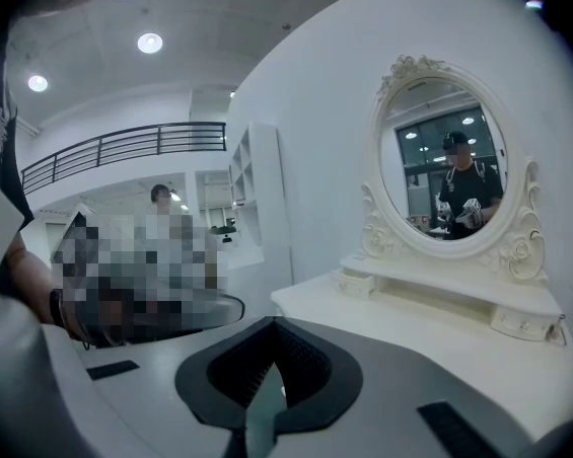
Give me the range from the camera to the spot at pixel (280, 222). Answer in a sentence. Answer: The range from the camera to the spot at pixel (280, 222) is 4.0 feet.
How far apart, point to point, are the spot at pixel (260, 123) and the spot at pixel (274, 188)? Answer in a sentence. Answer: Measured point to point, the spot at pixel (260, 123) and the spot at pixel (274, 188) are 1.9 feet apart.
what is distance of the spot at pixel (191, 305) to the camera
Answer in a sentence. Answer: The z-distance from the camera to the spot at pixel (191, 305) is 0.4 feet.
